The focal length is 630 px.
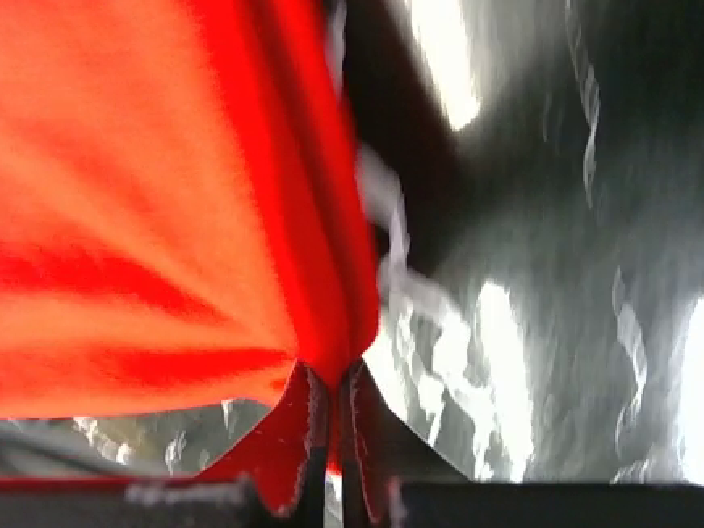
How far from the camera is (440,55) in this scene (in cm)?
11.7

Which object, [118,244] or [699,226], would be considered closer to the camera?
[699,226]

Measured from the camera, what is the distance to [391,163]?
0.14 meters

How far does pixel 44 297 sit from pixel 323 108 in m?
0.10

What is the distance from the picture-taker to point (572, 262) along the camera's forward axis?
132 mm

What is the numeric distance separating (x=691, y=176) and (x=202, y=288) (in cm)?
9.9

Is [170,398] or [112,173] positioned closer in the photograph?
[112,173]

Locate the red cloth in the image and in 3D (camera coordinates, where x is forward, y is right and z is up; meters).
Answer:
[62, 181], at (0.137, -0.063, 0.018)

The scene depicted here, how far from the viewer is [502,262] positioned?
0.14 meters

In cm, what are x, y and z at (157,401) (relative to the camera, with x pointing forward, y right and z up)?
(17.7, -5.5, -3.9)

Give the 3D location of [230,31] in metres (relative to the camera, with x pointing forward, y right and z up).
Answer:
(0.102, -0.020, 0.037)

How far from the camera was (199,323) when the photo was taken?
15.0 cm

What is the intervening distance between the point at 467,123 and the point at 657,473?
0.10m

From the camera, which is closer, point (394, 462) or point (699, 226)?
point (394, 462)

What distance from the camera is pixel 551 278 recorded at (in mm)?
137

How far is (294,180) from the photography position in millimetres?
113

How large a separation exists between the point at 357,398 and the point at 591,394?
7.2 centimetres

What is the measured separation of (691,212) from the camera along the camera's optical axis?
114mm
